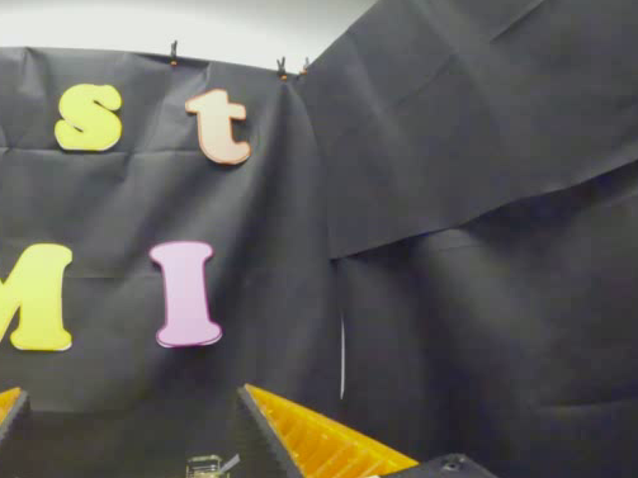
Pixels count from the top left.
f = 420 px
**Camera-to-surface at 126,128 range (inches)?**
The surface at 126,128 is at a depth of 44.5 in.

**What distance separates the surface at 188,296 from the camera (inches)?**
The camera's distance to the surface at 188,296 comes out to 39.9 in.

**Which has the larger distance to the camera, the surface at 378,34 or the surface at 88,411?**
For the surface at 378,34 versus the surface at 88,411, the deeper object is the surface at 378,34.

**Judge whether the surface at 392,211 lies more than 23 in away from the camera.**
Yes.

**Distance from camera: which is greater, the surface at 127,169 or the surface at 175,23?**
Measured from the camera, the farther of the surface at 127,169 and the surface at 175,23 is the surface at 175,23.

